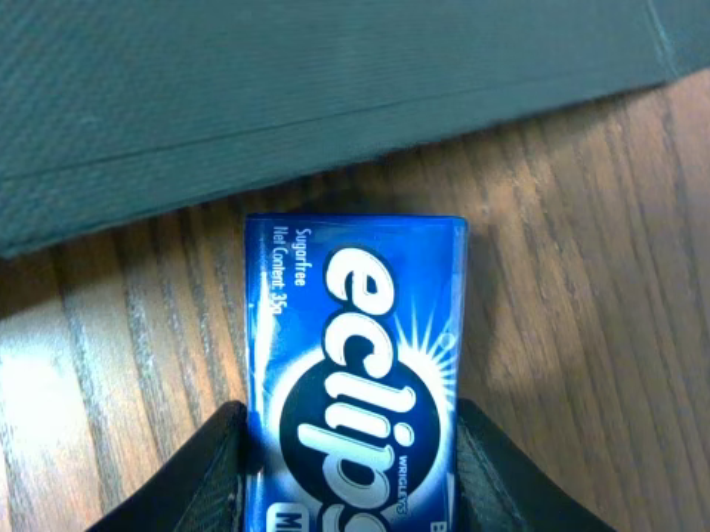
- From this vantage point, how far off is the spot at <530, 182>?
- 10.9 centimeters
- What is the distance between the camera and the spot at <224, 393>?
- 10.0 centimeters
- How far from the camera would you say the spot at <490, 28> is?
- 8.1 centimeters
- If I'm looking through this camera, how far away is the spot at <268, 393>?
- 7.8 centimeters
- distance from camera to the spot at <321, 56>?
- 6.1 centimeters
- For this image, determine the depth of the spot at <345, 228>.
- 7.8 centimeters
